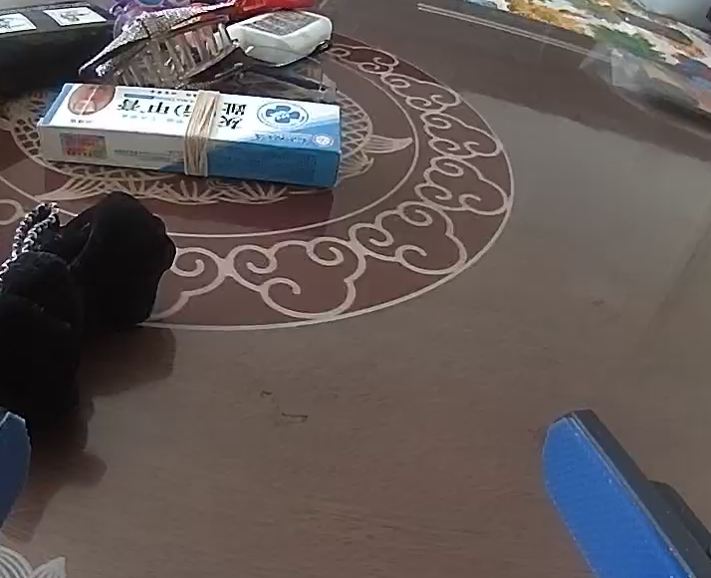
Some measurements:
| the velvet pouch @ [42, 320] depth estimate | 14.6 cm. |
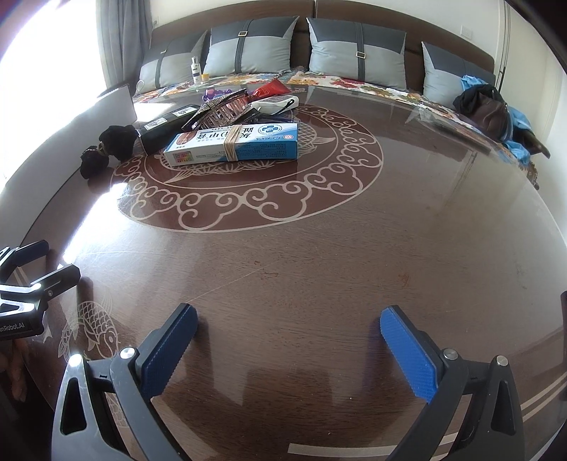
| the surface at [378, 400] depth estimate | 8.4 cm. |
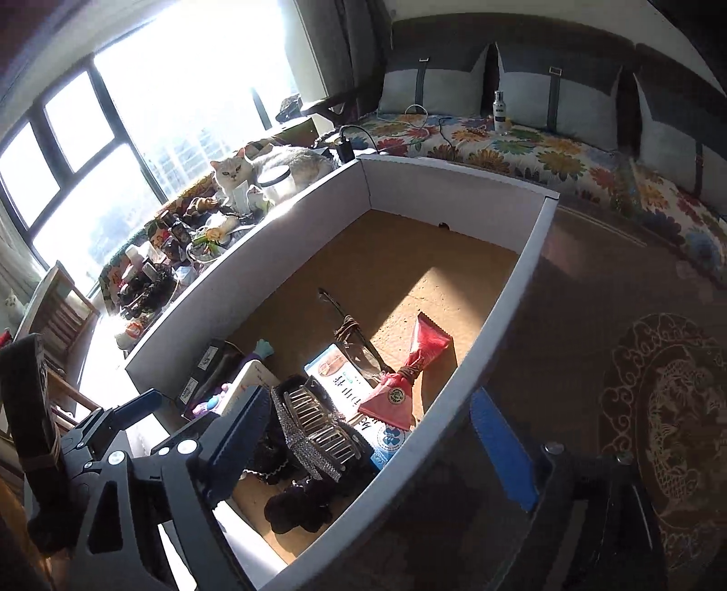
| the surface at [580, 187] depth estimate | 54.9 cm. |
